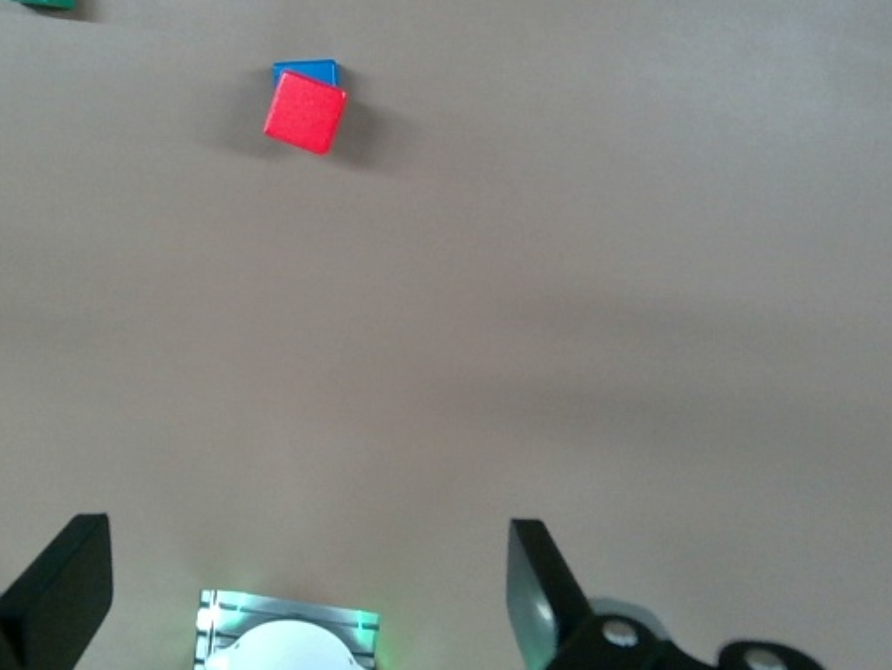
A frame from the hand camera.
wrist-cam gripper alignment to the blue cube: Left by 3 cm / up by 19 cm
fingertip distance (the red block): 38 cm
TCP to the blue cube along tool axis: 40 cm
